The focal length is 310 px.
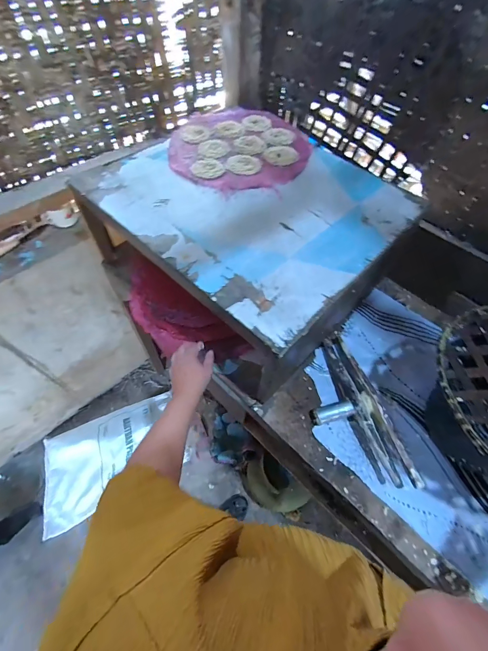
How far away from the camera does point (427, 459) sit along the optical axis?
614 millimetres

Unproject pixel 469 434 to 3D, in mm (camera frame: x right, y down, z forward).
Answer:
(320, 155, 436)

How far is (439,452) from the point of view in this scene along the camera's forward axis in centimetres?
61.6

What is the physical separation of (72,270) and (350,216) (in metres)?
0.75

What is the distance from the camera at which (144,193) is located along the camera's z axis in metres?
0.64

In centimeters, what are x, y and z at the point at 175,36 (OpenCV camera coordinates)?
(-18.9, -79.3, 84.5)

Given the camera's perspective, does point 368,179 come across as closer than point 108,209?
No

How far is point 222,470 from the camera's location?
125.5cm

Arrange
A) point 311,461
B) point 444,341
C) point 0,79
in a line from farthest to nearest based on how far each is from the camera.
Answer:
1. point 0,79
2. point 311,461
3. point 444,341

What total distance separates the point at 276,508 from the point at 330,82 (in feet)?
4.37

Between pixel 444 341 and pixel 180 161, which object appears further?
pixel 180 161

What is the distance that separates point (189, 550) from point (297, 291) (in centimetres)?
40.5

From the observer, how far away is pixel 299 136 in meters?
0.77

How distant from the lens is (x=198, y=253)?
56.3cm

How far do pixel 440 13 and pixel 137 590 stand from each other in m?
1.02

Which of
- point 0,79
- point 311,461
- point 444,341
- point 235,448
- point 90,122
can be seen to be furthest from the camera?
point 235,448

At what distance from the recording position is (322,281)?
1.776 feet

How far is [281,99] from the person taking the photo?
38.99 inches

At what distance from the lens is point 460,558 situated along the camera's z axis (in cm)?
52.4

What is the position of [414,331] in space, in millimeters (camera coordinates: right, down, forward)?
(422, 15, 763)

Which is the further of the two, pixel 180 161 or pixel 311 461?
pixel 180 161

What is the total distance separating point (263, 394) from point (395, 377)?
312 mm

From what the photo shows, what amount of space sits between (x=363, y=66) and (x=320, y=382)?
0.80 m
